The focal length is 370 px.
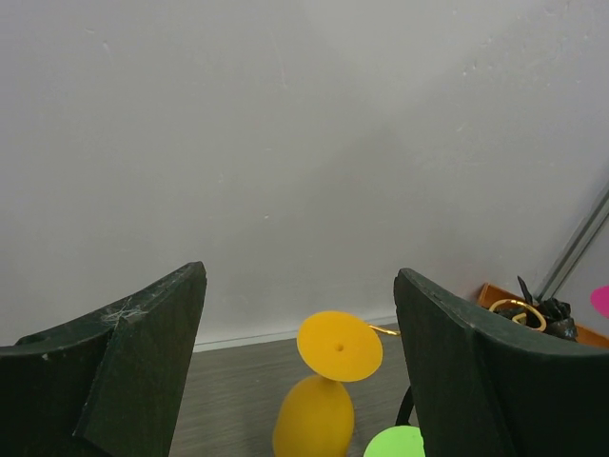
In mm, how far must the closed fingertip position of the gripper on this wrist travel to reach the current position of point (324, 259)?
467

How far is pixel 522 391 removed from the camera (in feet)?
0.208

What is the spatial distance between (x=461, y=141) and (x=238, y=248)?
0.377 metres

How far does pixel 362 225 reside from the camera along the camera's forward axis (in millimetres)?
599

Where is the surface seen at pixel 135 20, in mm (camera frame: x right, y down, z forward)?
(-165, -205, 360)

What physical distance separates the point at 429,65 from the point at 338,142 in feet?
0.506

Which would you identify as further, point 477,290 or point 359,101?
point 477,290

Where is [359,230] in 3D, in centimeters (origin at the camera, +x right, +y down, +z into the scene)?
(8.8, 0.1, 60.3)

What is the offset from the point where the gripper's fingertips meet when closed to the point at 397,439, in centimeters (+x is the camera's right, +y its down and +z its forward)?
(6.4, 12.2, 9.6)

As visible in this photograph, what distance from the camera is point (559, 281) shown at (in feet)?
2.786

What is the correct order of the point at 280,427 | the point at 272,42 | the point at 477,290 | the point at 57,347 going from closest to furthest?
the point at 57,347, the point at 280,427, the point at 272,42, the point at 477,290

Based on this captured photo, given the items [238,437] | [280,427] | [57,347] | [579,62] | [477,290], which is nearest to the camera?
[57,347]

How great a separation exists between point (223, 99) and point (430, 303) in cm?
38.5

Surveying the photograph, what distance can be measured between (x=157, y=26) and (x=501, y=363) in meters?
0.419

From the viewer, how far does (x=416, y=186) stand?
23.25 inches

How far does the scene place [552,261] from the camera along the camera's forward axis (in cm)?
84.1

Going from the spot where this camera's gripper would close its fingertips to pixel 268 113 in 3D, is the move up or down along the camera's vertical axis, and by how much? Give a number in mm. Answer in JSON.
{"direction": "up", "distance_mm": 158}

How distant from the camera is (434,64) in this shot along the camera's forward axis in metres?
0.485

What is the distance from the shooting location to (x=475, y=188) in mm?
633

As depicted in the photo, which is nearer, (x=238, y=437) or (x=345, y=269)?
(x=238, y=437)

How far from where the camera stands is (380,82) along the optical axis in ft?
1.560

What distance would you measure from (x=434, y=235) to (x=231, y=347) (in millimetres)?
402

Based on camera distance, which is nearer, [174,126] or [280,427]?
[280,427]

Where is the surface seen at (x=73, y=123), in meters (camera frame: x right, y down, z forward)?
(-0.245, -0.113, 0.391)

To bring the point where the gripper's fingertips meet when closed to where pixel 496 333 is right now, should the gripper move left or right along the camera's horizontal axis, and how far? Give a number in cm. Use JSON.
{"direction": "right", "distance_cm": 4.4}

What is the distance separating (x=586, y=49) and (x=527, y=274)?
0.478 meters

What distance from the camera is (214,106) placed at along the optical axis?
0.428 m
